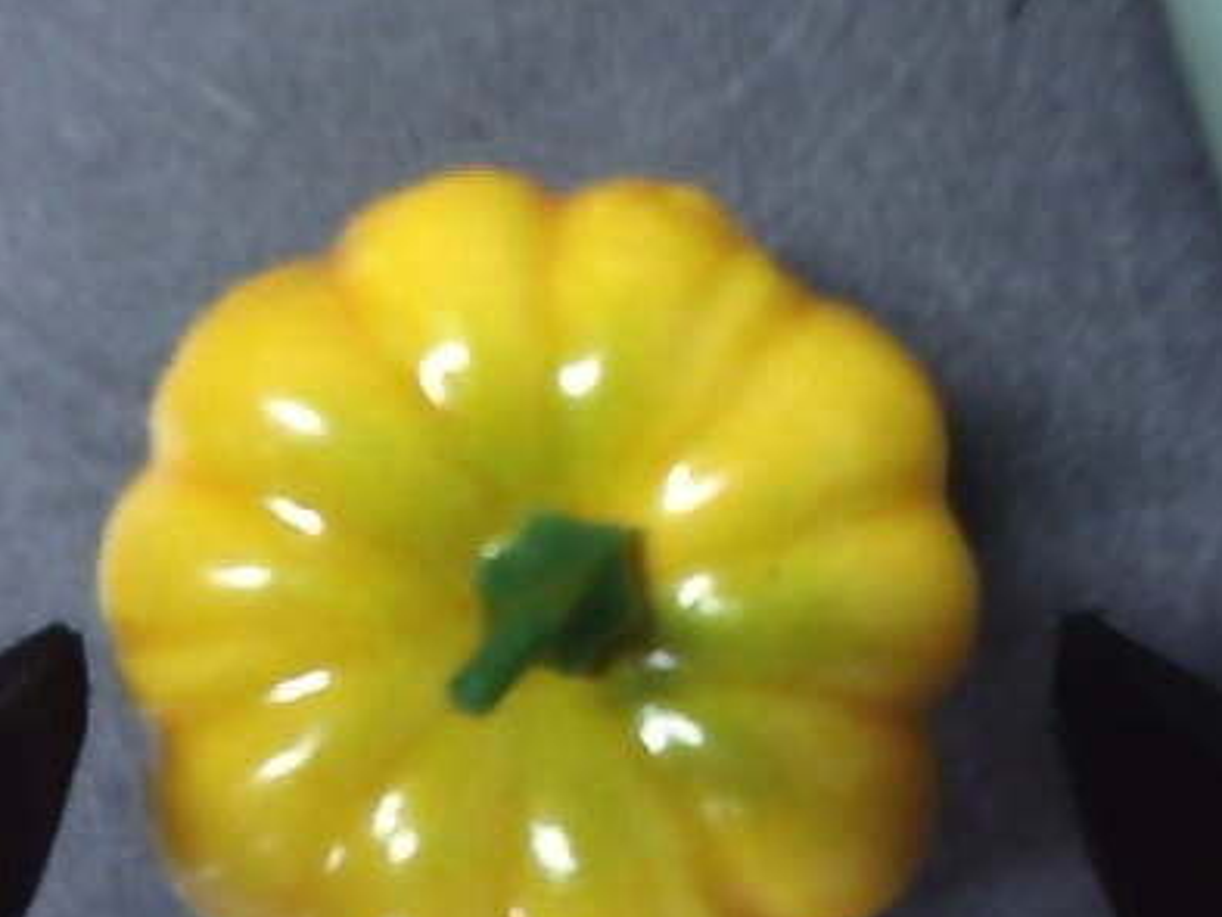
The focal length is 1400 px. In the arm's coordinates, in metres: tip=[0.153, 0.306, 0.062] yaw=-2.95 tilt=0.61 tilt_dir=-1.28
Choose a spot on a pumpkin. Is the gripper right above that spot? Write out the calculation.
Pumpkin: at (539, 601)
Where the gripper would land: (579, 667)
Error right in the image ≈ -0.002 m
Error up in the image ≈ 0.005 m
Image right, in the arm's axes = (cos(yaw), sin(yaw)) = (cos(-2.95), sin(-2.95)) = (-0.982, -0.190)
Image up, in the arm's axes = (-sin(yaw), cos(yaw)) = (0.190, -0.982)
Move = error right × image right + error up × image up = -0.002 × (-0.982, -0.190) + 0.005 × (0.190, -0.982) = (0.003, -0.005) m
Target = tip + move = (0.153, 0.306) + (0.003, -0.005) = (0.156, 0.301) m
Distance to move = √(0.003² + (-0.005)²) = 0.006 m
Lined up (within 0.02 m)? 0.006 < 0.02, so yes
